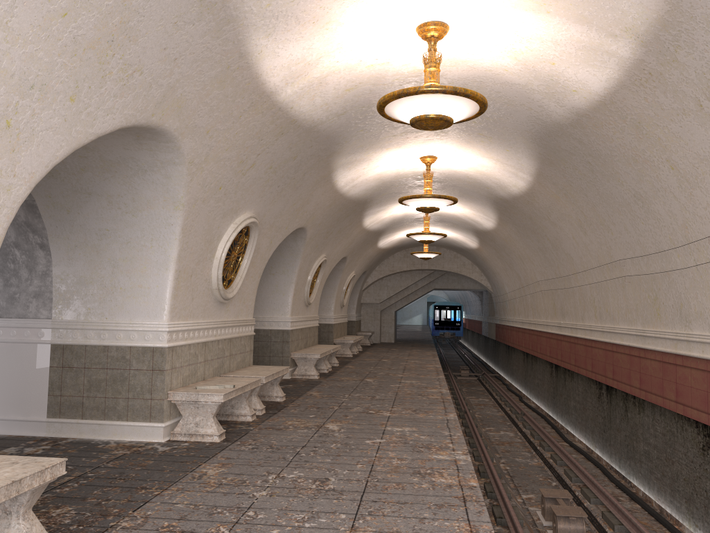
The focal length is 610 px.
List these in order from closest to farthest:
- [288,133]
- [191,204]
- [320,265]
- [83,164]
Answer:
[83,164] < [191,204] < [288,133] < [320,265]

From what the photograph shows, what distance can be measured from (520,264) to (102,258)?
11870mm

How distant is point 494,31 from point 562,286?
26.0 ft

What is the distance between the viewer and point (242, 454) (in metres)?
5.89

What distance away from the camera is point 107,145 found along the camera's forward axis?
5493mm

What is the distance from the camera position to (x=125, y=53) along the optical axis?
13.3 ft

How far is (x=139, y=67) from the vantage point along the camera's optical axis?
4274 mm

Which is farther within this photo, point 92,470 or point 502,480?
point 502,480

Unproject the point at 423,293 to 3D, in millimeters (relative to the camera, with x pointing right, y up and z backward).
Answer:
(3034, -1174, -27039)

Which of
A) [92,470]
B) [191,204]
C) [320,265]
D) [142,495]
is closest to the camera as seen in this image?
[142,495]

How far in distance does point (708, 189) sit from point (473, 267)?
62.1ft

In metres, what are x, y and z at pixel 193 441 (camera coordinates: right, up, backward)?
(-1.68, -1.82, -6.39)

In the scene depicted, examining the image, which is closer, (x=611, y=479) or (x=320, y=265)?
(x=611, y=479)

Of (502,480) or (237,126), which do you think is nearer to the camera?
(237,126)

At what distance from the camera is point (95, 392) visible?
647 centimetres

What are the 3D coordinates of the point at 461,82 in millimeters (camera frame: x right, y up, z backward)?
(1210, 2085, -6991)

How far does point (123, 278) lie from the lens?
6512mm

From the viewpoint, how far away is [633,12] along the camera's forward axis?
455cm

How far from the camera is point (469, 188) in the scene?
40.9ft

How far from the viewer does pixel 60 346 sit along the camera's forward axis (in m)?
6.55

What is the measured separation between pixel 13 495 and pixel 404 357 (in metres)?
16.0

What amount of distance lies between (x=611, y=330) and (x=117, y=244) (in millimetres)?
7248

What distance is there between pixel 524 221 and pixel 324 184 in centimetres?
473
